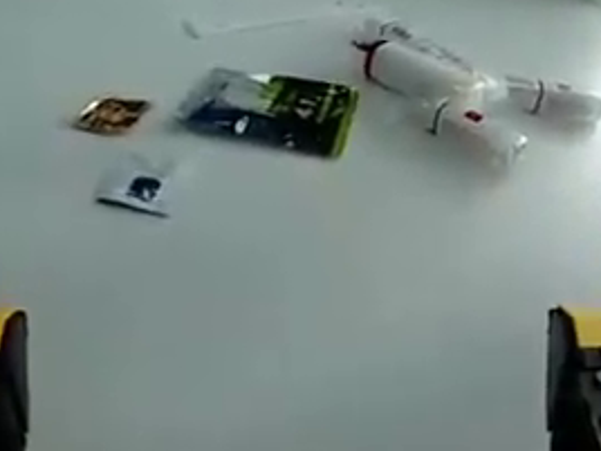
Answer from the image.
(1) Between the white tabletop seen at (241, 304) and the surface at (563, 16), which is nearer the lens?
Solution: the white tabletop seen at (241, 304)
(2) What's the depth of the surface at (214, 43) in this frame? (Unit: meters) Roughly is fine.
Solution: roughly 0.54 meters
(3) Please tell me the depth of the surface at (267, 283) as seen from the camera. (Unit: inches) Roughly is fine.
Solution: roughly 12 inches
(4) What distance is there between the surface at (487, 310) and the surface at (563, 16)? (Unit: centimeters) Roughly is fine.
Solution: roughly 70 centimeters
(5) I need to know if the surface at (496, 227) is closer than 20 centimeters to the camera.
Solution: no
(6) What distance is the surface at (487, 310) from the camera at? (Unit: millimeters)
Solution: roughly 281 millimeters
